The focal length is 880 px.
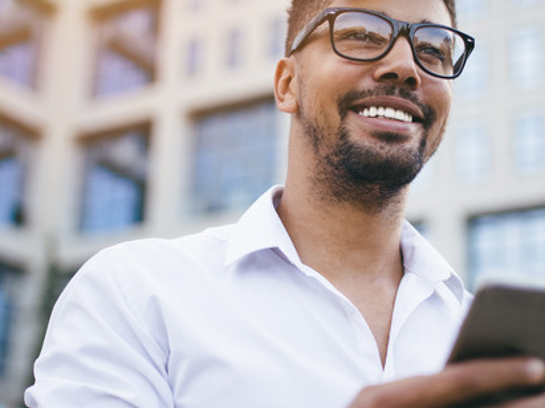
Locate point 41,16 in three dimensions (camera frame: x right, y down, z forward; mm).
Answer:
(-9510, -7775, 37483)

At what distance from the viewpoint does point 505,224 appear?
93.1ft

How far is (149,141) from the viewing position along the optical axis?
123 ft

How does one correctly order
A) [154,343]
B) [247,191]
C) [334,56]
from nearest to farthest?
1. [154,343]
2. [334,56]
3. [247,191]

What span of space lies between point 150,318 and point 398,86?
0.71 meters

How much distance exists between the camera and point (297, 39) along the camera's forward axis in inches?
80.9

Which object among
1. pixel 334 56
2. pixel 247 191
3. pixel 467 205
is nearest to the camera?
pixel 334 56

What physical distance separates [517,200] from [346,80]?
26.7 metres

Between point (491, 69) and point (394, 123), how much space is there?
2813 cm

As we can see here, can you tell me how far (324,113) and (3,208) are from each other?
3477cm

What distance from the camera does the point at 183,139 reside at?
3566 cm

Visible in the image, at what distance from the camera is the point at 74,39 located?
38091 mm

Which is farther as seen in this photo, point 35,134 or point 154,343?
point 35,134

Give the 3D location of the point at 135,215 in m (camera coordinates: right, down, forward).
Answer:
(-5.65, 0.47, 37.24)

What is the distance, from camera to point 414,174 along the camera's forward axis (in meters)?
1.94

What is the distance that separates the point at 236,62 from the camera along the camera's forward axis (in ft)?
112

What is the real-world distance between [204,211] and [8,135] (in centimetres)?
833

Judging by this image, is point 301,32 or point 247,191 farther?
point 247,191

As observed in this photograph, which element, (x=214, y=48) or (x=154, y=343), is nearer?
(x=154, y=343)

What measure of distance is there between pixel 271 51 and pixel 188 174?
6.29m

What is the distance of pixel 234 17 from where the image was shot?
112 ft

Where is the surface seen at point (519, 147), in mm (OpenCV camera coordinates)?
(7955, -1825, 27843)

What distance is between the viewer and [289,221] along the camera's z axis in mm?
2075
